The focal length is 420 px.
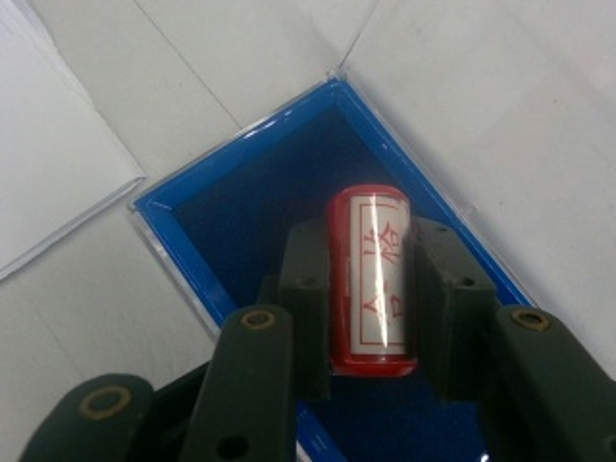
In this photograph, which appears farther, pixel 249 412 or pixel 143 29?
pixel 143 29

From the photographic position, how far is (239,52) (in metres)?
0.167

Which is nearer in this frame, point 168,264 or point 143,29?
point 168,264

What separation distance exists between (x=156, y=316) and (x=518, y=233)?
0.435 feet

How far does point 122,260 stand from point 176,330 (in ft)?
0.098

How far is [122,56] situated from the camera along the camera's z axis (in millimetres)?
164

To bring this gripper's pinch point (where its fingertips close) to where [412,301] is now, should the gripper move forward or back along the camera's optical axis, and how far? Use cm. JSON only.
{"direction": "back", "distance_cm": 2.3}

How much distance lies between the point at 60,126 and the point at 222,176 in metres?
0.067

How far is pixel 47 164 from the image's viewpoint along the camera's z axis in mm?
150

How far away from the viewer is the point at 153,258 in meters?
0.145

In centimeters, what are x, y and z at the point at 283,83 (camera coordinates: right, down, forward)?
(-0.9, -5.8, 16.5)

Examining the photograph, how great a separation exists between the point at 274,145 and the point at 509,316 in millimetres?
95

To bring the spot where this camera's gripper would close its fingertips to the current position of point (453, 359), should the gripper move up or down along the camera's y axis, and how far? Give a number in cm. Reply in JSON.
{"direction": "down", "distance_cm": 1.7}

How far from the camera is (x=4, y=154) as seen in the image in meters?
0.150

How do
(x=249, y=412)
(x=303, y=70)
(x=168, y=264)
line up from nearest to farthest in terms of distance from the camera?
(x=249, y=412), (x=168, y=264), (x=303, y=70)

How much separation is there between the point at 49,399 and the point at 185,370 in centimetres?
4.1

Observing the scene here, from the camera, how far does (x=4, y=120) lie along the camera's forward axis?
15.3 cm

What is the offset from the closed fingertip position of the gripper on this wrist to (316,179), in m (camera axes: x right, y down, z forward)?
(-0.012, -0.023, 0.027)

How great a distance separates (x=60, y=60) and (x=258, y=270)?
11.4 centimetres

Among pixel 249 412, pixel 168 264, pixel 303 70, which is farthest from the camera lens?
pixel 303 70

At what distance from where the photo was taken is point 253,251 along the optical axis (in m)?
0.131

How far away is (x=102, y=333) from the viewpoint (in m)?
0.138

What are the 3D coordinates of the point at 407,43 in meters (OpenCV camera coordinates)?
(0.042, -0.079, 0.172)

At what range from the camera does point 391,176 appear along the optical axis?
0.462 feet

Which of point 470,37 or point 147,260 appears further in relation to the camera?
point 470,37

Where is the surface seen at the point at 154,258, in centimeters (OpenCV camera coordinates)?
(-5.2, 0.9, 14.5)

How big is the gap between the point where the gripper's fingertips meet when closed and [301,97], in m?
0.065
